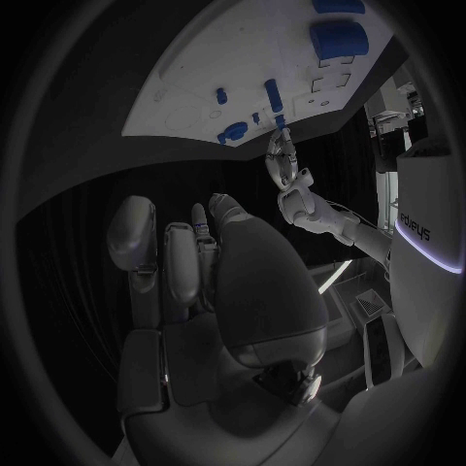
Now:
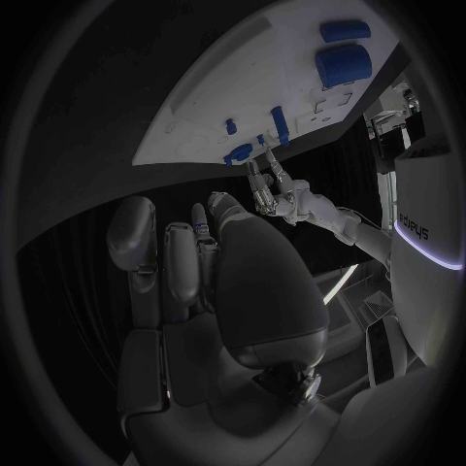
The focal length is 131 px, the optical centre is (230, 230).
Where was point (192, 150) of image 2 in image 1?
[184, 124]
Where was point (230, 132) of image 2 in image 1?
[220, 101]
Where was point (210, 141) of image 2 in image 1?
[202, 114]
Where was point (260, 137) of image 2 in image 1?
[255, 116]
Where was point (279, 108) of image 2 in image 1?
[272, 81]
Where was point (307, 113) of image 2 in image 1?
[304, 93]
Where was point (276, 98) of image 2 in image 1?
[269, 70]
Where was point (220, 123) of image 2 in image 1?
[211, 93]
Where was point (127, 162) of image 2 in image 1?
[117, 132]
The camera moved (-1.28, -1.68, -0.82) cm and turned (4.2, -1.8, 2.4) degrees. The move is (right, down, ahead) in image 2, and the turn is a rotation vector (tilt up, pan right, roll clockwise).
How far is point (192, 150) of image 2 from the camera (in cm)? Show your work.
In image 1: (184, 124)
Lens distortion: too large to triangulate
Estimated depth ≈ 21.8 cm
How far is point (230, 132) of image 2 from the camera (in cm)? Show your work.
In image 1: (220, 101)
Lens distortion: too large to triangulate
Estimated depth ≈ 14.9 cm
